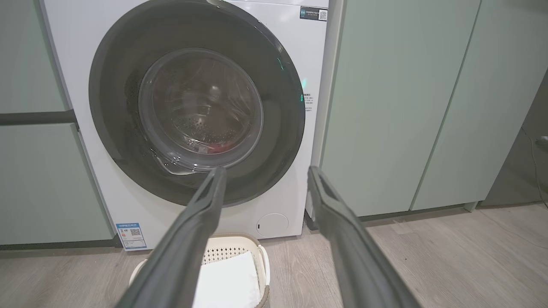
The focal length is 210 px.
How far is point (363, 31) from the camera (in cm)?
52.6
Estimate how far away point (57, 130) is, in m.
0.497
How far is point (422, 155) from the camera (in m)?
0.736
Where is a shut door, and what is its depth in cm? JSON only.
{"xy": [115, 141], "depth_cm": 50.2}
